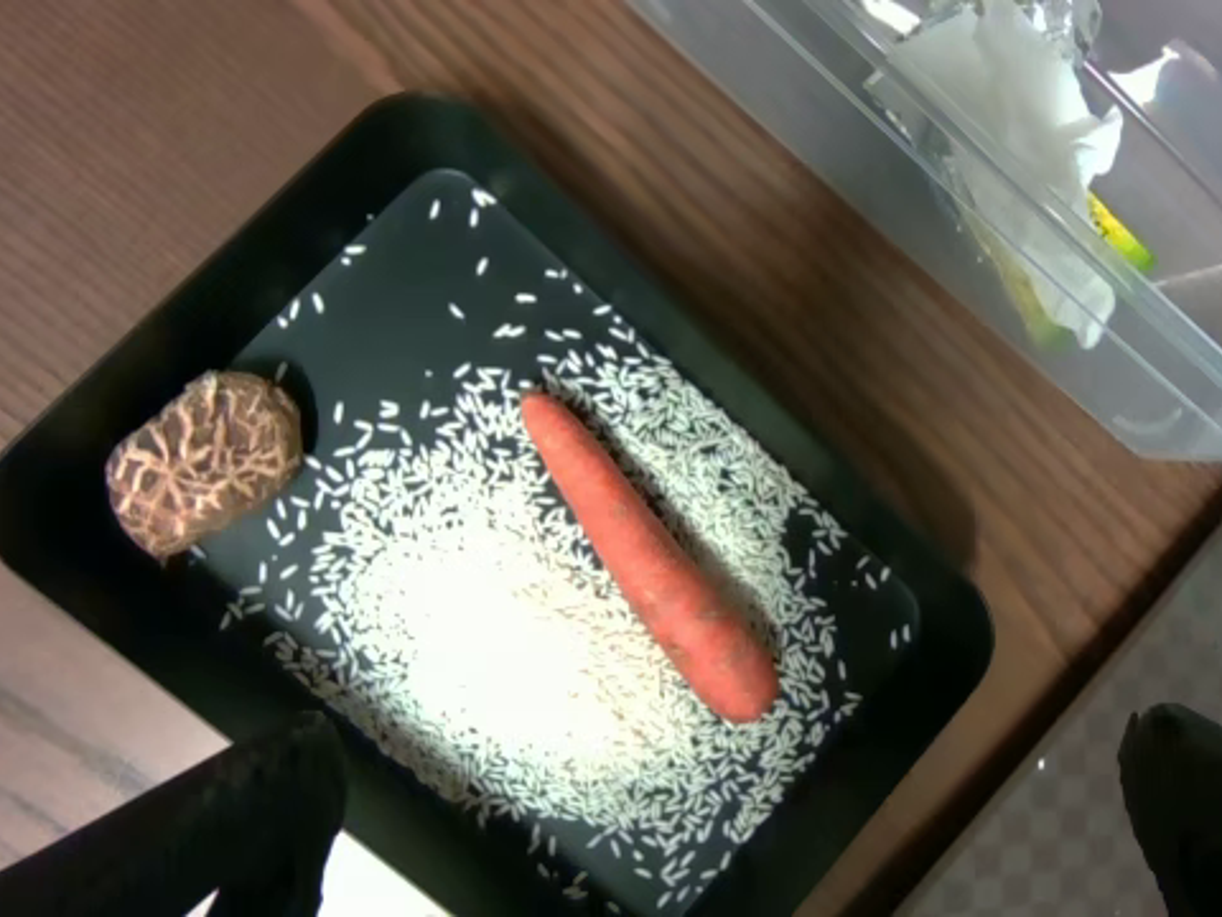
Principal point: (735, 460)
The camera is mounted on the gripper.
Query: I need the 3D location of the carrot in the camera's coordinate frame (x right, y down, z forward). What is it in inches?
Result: (-0.5, 2.2, 10.9)
